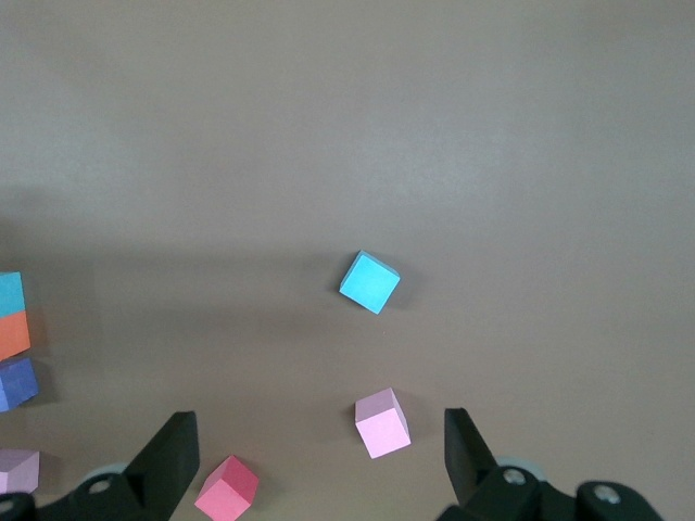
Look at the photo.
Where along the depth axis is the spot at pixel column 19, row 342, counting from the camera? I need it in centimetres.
Looks like 60 cm.
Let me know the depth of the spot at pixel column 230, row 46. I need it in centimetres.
The camera is 57 cm from the spot at pixel column 230, row 46.
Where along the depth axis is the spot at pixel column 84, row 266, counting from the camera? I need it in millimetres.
Close to 616 mm.
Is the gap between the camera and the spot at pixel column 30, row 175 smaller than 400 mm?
no
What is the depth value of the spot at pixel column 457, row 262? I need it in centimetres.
I'd estimate 61 cm.
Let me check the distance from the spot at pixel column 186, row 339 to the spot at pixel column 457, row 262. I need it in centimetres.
About 42 cm, straight-line.
